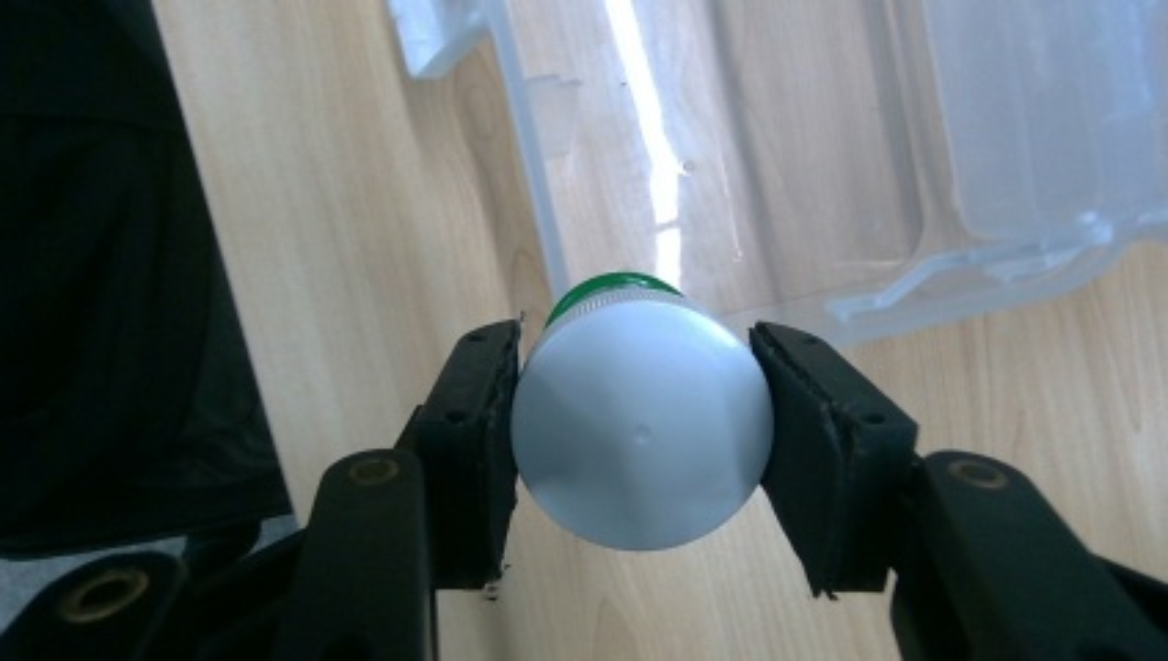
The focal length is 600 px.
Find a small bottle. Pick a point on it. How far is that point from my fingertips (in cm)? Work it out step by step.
Where the fingertips would meet: at (629, 376), depth ≈ 11.2 cm
Small bottle: at (643, 420), depth ≈ 8.8 cm
Forward = object depth - fingertip depth = 8.8 - 11.2 = -2.4 cm
Right of the fingertips ≈ 0.0 cm
Down from the fingertips ≈ 0.5 cm
Total distance = sqrt(forward^2 + right^2 + down^2) = sqrt((-2.4)^2 + 0.0^2 + 0.5^2) = 2.5 cm
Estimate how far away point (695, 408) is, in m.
0.09
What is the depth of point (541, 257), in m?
0.28
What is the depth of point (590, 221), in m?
0.28
